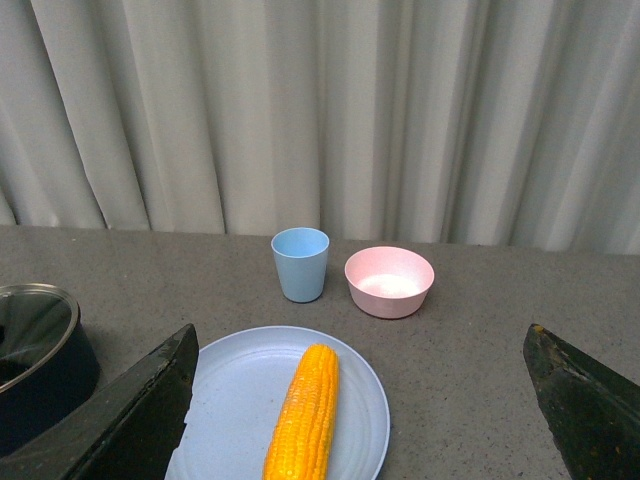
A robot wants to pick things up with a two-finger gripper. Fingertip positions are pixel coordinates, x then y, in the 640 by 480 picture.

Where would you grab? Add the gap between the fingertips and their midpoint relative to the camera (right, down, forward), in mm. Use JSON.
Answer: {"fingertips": [[268, 273], [334, 268]], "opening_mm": 88, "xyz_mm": [-25, 35, 529]}

